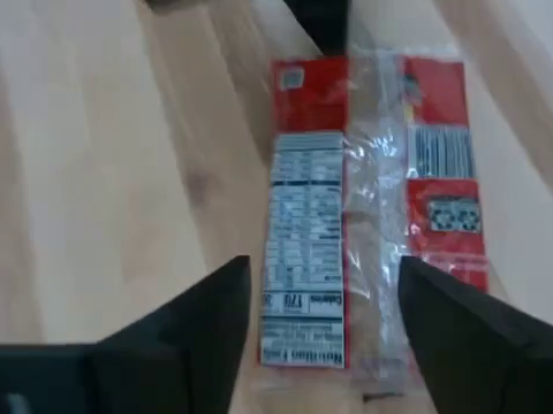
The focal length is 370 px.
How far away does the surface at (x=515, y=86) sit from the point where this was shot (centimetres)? About 20.7 cm from the camera.
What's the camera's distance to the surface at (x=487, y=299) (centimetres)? The surface at (x=487, y=299) sits about 7.6 cm away.
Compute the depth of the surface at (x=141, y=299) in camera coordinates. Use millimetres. The depth is 195 mm.
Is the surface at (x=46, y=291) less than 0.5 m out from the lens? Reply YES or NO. YES
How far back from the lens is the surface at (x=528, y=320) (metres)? It's about 0.066 m away.
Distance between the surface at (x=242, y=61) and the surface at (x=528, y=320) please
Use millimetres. Somewhere around 215 mm.
